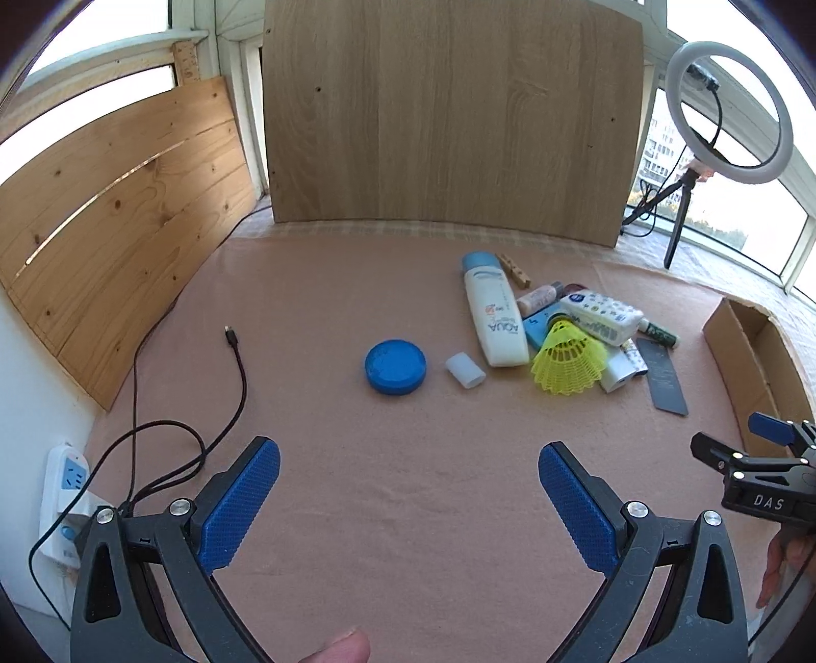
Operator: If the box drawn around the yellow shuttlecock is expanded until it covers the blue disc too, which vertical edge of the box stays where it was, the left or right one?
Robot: right
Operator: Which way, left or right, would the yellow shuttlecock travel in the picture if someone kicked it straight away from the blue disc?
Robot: right
